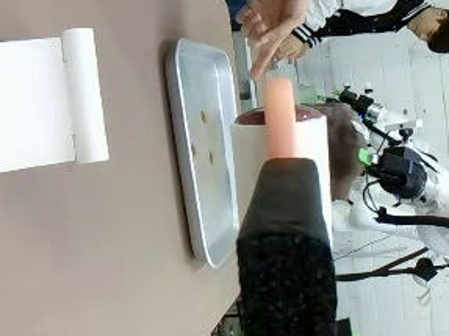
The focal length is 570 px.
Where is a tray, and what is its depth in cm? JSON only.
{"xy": [199, 71], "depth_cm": 96.1}
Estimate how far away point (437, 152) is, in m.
3.49
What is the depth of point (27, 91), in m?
0.42
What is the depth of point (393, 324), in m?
3.68
